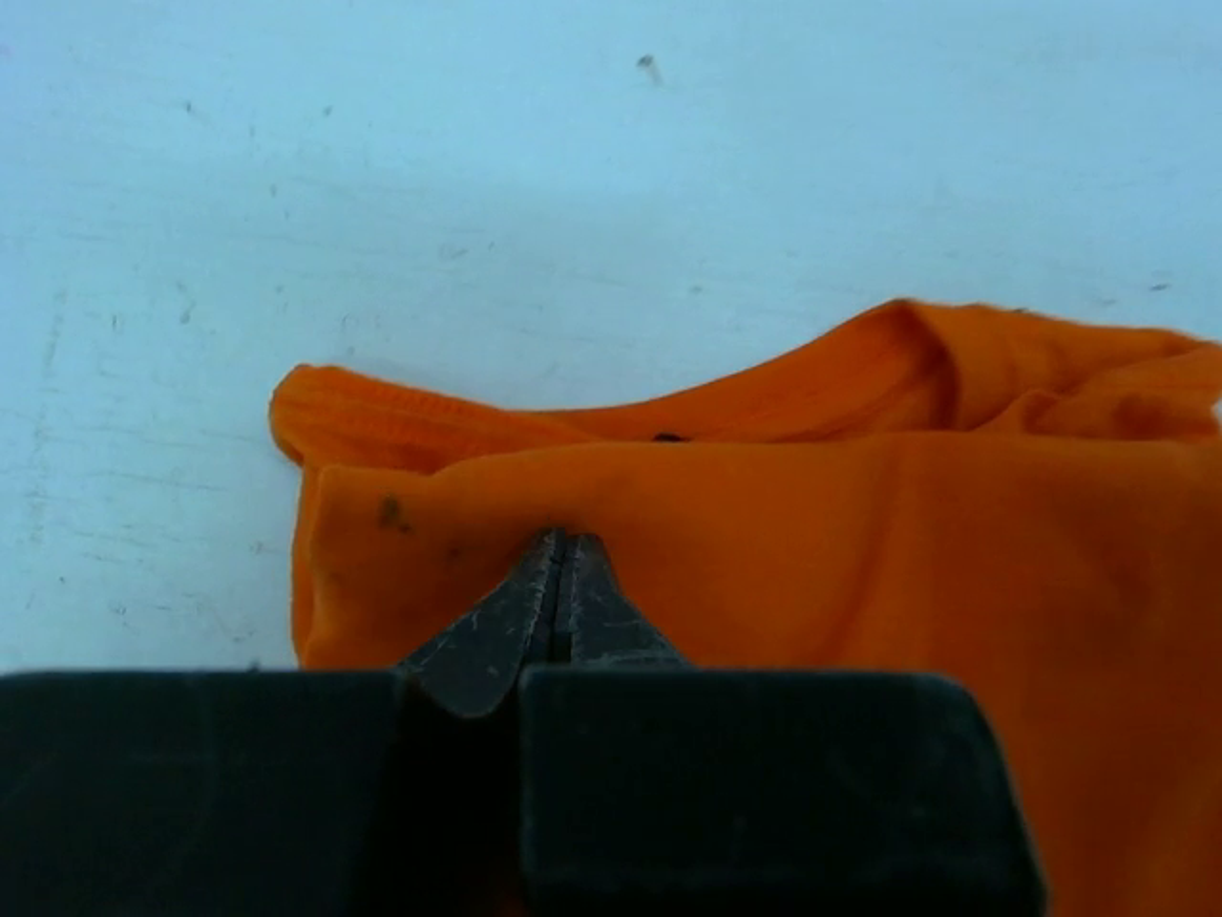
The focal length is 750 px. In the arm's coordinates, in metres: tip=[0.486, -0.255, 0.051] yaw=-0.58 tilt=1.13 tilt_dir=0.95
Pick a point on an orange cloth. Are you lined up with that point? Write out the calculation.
Orange cloth: pixel (974, 491)
Where the gripper would land if lowered vertically: (564, 567)
Error right in the image: about 0.090 m
Error up in the image: about 0.015 m
Image right, in the arm's axes = (cos(yaw), sin(yaw)) = (cos(-0.58), sin(-0.58)) = (0.836, -0.548)
Image up, in the arm's axes = (-sin(yaw), cos(yaw)) = (0.548, 0.836)
Move = error right * image right + error up * image up = 0.090 * (0.836, -0.548) + 0.015 * (0.548, 0.836) = (0.083, -0.037) m
Goal = tip + move = (0.486, -0.255) + (0.083, -0.037) = (0.569, -0.292) m
Distance to move = sqrt(0.083^2 + (-0.037)^2) = 0.091 m
Lined up (within 0.02 m)? 0.091 >= 0.02, so no
